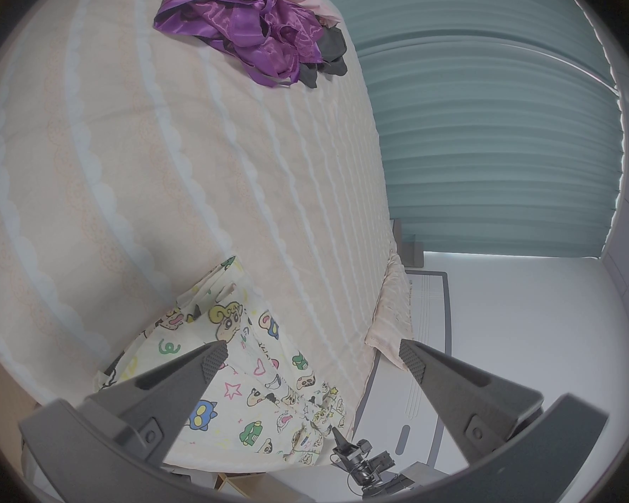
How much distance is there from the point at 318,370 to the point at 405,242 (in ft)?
5.479

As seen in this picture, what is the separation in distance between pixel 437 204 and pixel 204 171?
166.8 cm

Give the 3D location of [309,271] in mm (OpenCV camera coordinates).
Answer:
(-9, 36, 339)

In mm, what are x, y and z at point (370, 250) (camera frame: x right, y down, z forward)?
(229, -4, 735)

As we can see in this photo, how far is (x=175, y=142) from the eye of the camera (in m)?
0.131

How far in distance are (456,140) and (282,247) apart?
1.485 m

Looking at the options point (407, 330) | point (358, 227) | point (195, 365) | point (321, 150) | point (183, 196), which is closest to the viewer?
point (195, 365)

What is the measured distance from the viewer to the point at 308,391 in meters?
0.323

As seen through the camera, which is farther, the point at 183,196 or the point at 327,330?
the point at 327,330

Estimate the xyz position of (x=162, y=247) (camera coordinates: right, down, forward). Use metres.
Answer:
(-0.132, -0.004, 0.131)

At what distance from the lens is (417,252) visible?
1589 millimetres

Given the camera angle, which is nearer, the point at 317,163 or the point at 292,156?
the point at 292,156

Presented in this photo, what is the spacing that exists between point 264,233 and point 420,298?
54.12 inches

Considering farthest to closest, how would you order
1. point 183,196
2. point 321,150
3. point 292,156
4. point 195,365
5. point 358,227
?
1. point 358,227
2. point 321,150
3. point 292,156
4. point 183,196
5. point 195,365

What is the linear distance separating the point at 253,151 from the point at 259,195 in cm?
5.9

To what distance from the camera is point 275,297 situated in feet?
0.854

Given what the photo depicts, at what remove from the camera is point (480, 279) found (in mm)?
1171

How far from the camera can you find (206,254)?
169mm

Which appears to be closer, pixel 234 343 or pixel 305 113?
pixel 234 343

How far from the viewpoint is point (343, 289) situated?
1.600 ft

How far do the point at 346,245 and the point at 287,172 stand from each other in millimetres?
276

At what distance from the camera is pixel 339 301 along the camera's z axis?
462 millimetres

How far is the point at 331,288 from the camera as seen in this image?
42.1 cm
